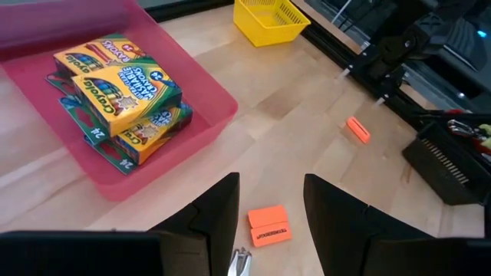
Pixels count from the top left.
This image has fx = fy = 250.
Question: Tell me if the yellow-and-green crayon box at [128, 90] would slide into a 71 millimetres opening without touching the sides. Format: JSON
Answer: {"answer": false}

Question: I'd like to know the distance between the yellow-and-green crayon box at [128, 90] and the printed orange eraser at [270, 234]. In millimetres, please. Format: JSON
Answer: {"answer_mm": 240}

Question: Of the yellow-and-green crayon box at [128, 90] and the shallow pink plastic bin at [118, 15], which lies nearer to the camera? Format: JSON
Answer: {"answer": "yellow-and-green crayon box"}

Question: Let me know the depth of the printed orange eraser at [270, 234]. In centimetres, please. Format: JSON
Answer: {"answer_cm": 30.2}

